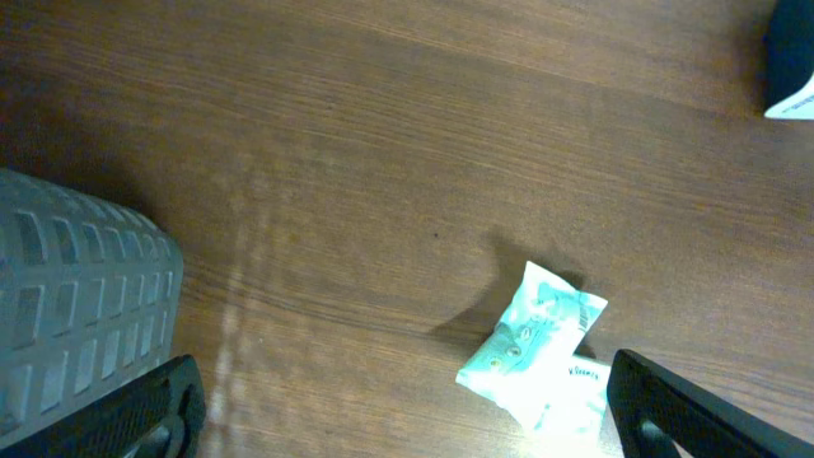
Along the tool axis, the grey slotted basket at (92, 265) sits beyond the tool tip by 121 mm.
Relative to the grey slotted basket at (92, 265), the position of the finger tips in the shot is lower.
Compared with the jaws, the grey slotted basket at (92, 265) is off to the left.
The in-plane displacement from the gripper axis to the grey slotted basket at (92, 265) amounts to 173 mm to the left and 44 mm down.
